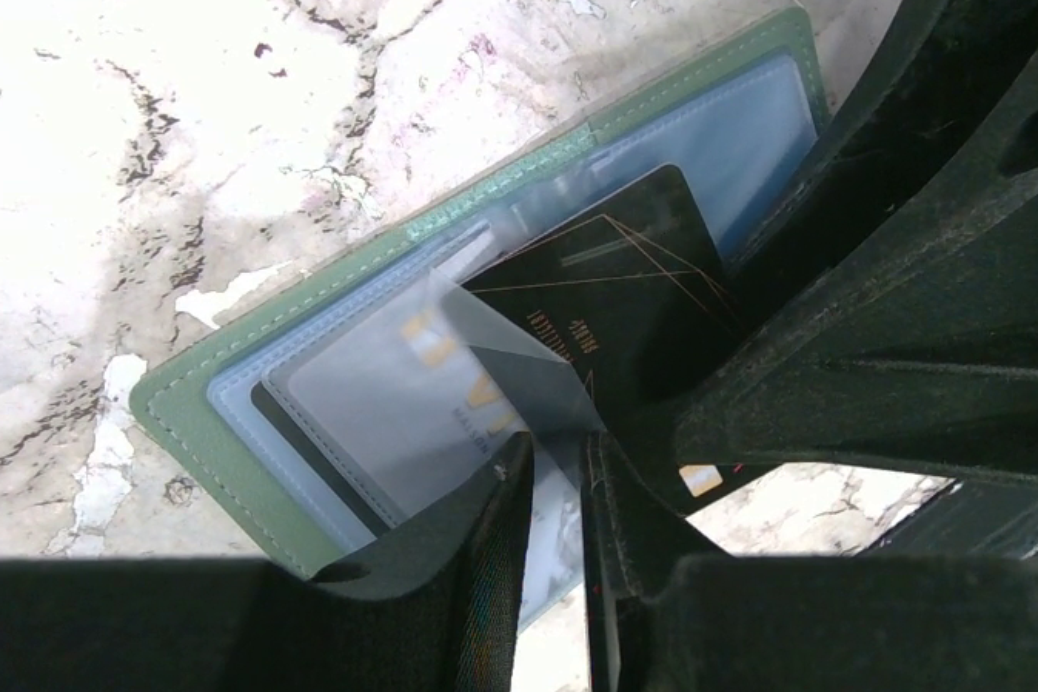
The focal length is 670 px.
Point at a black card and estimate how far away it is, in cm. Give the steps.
Position in the image: (612, 290)
Endpoints: (568, 222), (670, 397)
Apparent span = √((670 − 568)² + (397 − 222)²) = 203 px
Actual span ≈ 4.6 cm
Distance from the camera = focal length × actual span / apparent span = 670 × 4.6 / 203 = 15.2 cm
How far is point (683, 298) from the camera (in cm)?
14.7
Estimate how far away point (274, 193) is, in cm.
12.1
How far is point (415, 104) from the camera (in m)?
0.126
